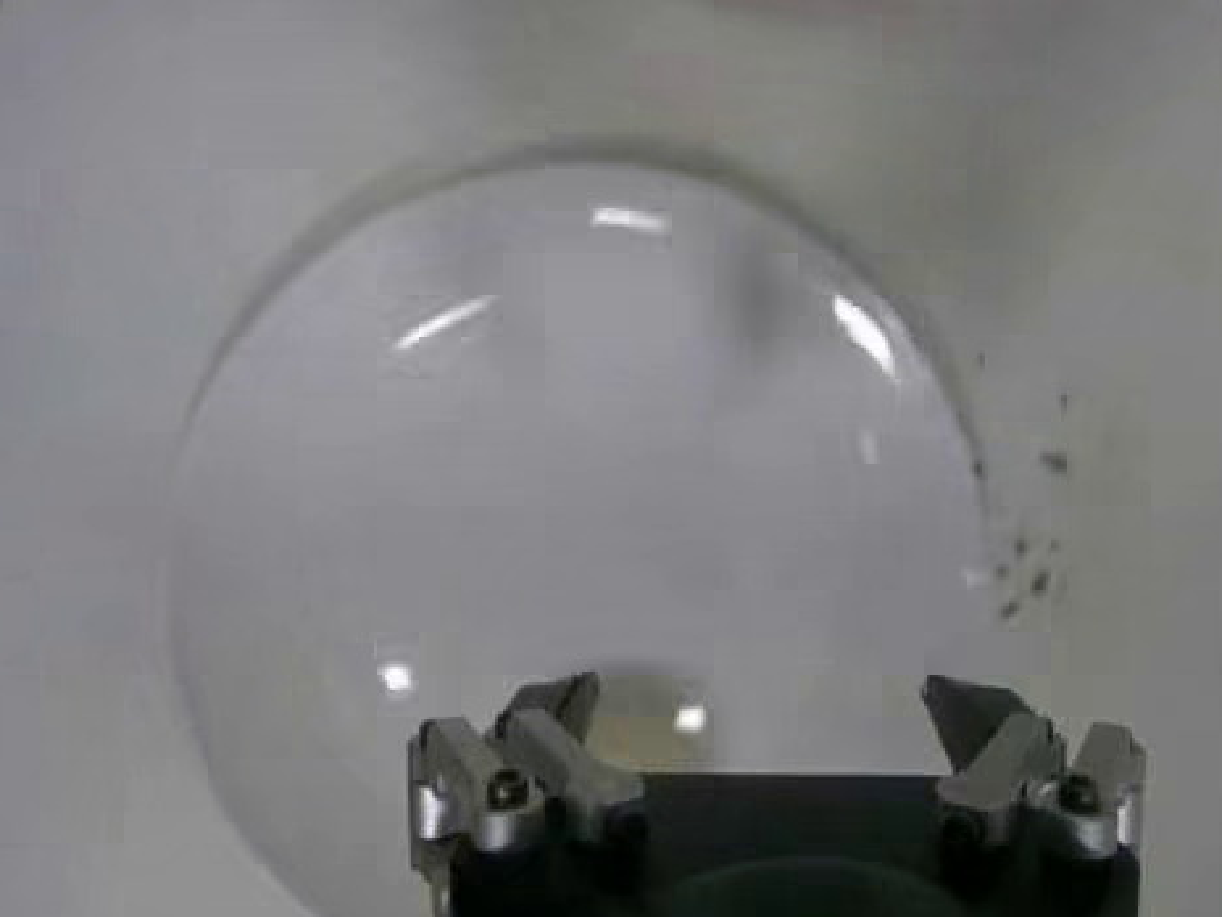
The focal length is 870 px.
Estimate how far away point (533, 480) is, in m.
0.35
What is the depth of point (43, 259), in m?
0.32
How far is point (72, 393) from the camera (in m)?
0.32
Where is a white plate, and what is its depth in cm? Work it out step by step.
Location: (575, 446)
Edges: (179, 665), (939, 388)
Apparent size = sqrt((939 - 179)^2 + (665 - 388)^2) = 809 px
True size ≈ 31.4 cm
Depth = focal length * true size / apparent size = 870 * 31.4 / 809 = 33.8 cm
